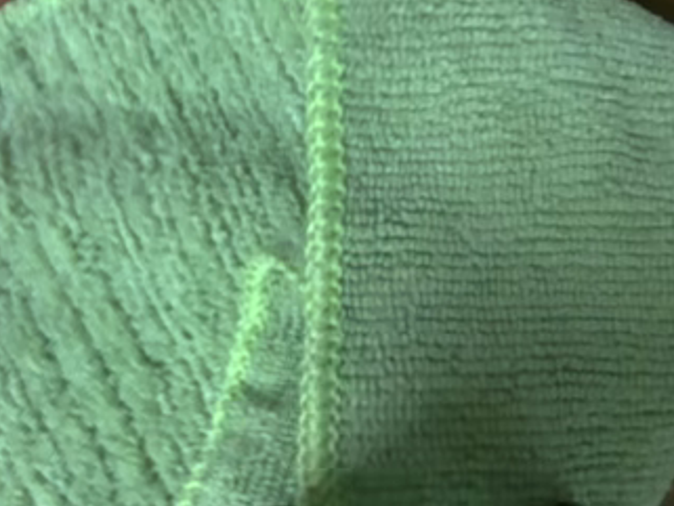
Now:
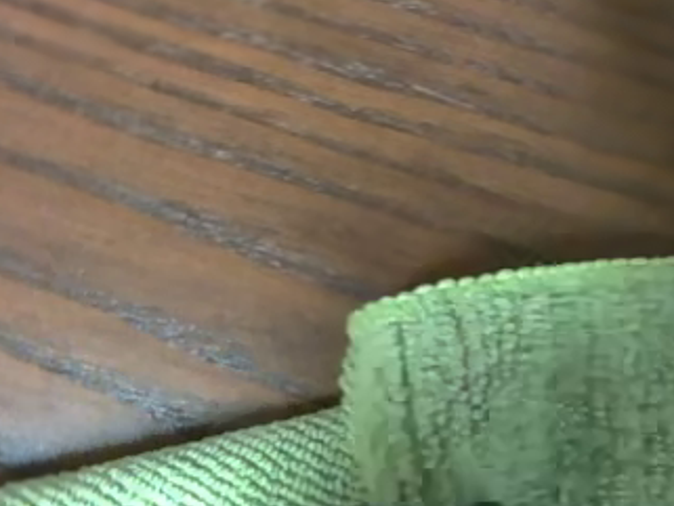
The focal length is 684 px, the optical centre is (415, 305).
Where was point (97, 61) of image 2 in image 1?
out of view
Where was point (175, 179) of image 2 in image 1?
out of view
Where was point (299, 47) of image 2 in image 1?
out of view
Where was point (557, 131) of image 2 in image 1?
out of view
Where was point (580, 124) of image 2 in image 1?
out of view
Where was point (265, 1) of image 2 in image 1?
out of view
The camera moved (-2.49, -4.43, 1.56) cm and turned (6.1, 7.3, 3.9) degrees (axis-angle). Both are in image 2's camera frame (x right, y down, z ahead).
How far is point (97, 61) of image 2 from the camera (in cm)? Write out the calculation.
Same point in image 1: out of view, so can't triangulate
Depth by eye ≈ 11.3 cm
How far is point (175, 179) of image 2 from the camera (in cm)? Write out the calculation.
Same point in image 1: out of view, so can't triangulate
Depth by eye ≈ 11.2 cm
